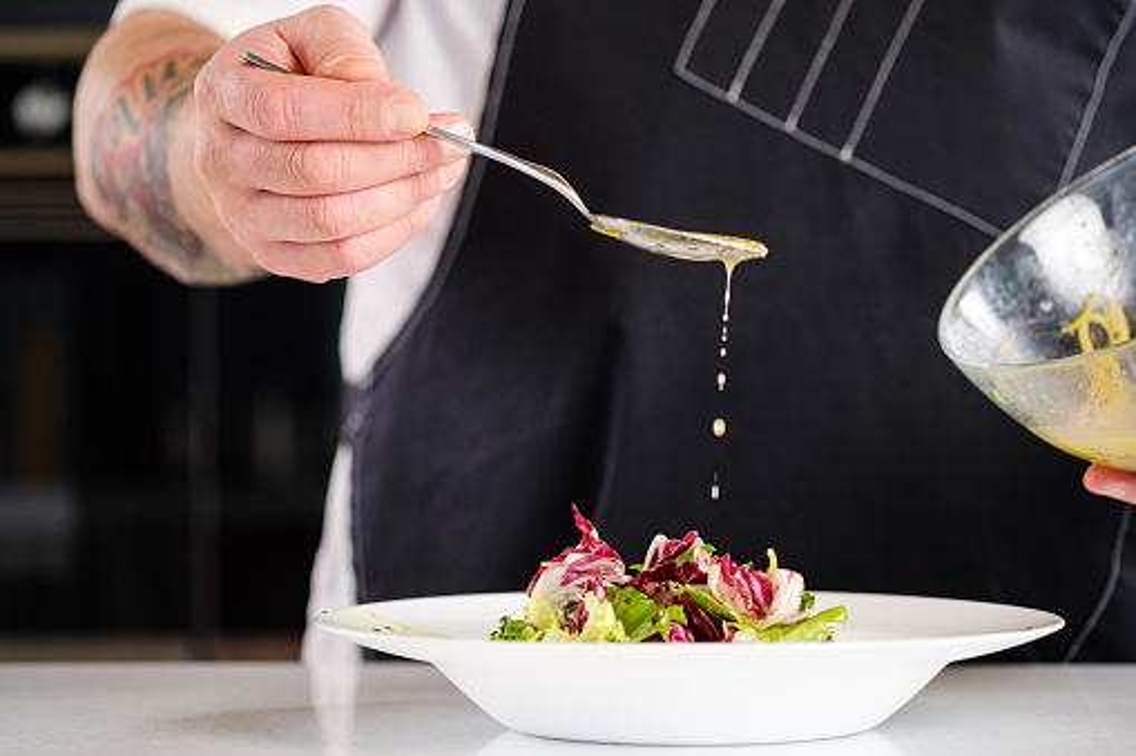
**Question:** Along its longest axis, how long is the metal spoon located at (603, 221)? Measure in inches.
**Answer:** I'd put the metal spoon located at (603, 221) at 9.0 in.

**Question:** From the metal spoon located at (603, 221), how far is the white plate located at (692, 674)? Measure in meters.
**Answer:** 0.250 m

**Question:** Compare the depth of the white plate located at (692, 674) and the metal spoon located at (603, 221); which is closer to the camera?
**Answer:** The white plate is closest.

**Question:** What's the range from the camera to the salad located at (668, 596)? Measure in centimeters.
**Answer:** 82.5 cm, roughly.

